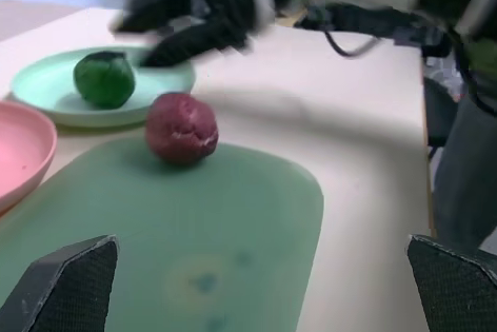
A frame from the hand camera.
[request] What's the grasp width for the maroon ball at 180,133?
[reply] about 55 mm
